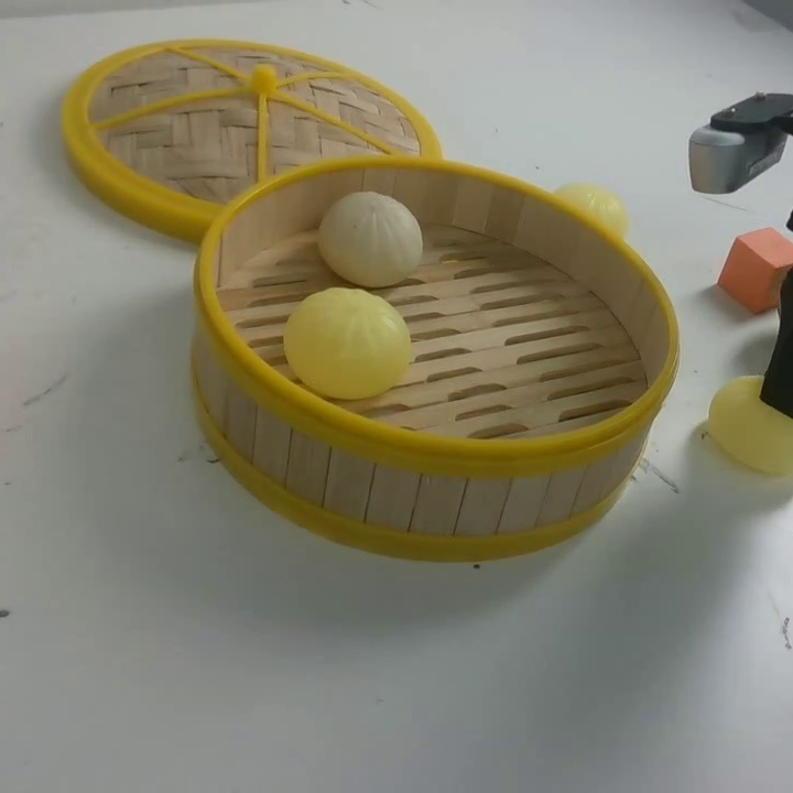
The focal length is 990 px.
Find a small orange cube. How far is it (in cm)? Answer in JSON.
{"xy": [758, 270], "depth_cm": 62.7}
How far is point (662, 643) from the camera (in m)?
0.427
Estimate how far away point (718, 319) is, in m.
0.634
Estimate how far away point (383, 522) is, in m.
0.410
